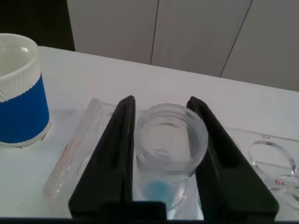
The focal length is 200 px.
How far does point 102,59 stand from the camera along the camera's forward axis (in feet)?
1.02

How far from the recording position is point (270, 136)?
23.7cm

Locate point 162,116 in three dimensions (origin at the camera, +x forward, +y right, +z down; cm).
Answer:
(10.1, 0.7, 0.2)

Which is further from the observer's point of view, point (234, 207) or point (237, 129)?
point (237, 129)

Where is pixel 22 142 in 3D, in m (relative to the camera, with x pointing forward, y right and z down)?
(0.194, -0.127, 0.031)

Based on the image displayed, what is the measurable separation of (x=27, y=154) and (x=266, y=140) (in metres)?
0.26

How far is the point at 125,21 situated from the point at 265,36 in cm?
55.1

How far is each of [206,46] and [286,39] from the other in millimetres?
290

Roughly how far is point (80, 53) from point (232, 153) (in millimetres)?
298

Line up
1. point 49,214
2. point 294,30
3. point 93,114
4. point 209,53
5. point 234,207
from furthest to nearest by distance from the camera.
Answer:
point 209,53 > point 294,30 > point 93,114 > point 49,214 > point 234,207

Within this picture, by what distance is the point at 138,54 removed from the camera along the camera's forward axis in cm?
94.5

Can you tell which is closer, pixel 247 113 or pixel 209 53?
pixel 247 113

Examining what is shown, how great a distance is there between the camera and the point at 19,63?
0.16m

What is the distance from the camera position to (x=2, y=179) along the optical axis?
173 mm

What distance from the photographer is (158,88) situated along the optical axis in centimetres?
27.7

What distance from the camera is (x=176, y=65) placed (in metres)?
0.97

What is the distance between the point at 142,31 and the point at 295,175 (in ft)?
2.57

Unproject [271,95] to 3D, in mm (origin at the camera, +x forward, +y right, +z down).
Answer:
(286, 169, -23)

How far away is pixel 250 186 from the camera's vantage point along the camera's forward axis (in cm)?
7.1

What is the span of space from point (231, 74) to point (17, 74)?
933mm

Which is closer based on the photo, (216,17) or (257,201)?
(257,201)

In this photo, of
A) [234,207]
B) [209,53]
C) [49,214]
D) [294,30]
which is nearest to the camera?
[234,207]

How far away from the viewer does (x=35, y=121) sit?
18.2 cm
